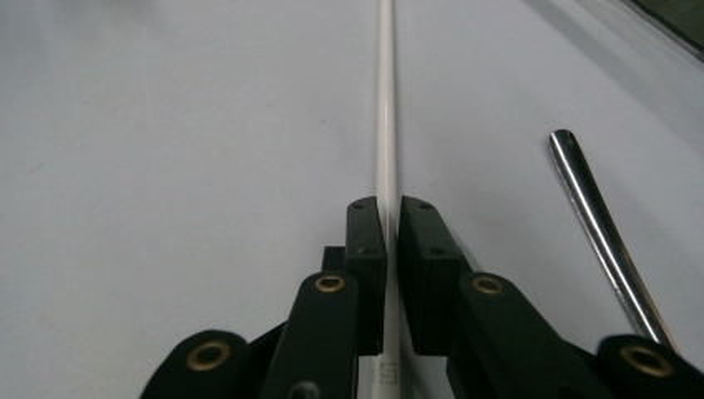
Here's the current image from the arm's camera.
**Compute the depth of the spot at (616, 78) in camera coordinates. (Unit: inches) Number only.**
5.1

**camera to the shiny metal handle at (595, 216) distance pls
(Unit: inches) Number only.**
4.2

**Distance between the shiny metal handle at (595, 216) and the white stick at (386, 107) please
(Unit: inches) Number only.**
3.0

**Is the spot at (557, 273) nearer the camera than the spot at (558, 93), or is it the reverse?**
spot at (557, 273)

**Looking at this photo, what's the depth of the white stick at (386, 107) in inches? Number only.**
5.2

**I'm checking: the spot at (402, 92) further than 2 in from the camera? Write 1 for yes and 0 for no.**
1

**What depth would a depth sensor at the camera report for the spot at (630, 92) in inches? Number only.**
5.0

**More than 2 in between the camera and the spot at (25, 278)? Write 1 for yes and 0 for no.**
1

